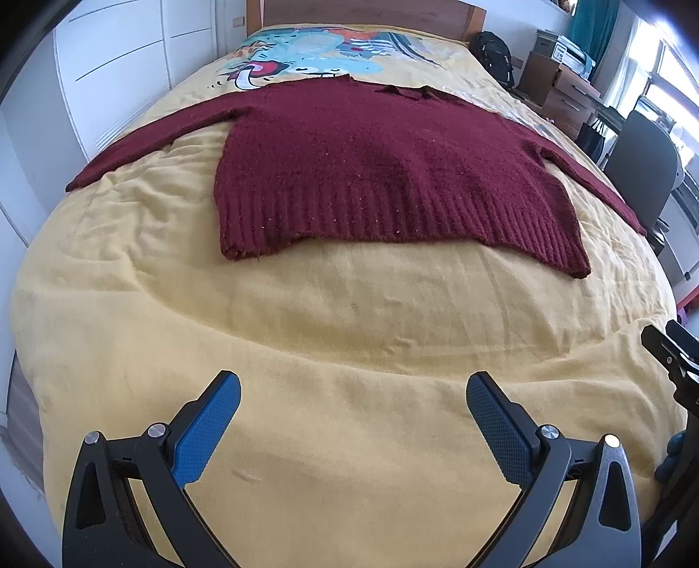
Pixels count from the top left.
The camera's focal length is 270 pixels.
Let me check the distance from the dark red knitted sweater located at [376, 171] to the yellow bedspread located at [332, 332]. A rough figure will do.
Answer: about 17 cm
What's the camera depth reading for the yellow bedspread located at [332, 332]? A rough figure will do.
Answer: about 18 cm
I need the actual distance from pixel [361, 489] to pixel [314, 416], not the on-screen one. A rough figure will do.
Answer: about 5 cm
Verify: pixel [443, 182] has smaller depth from the camera than pixel [235, 195]. Yes or no?
Answer: no
Is the dark red knitted sweater located at [376, 171] less than 60 cm out from the lens? Yes or no?
Answer: yes
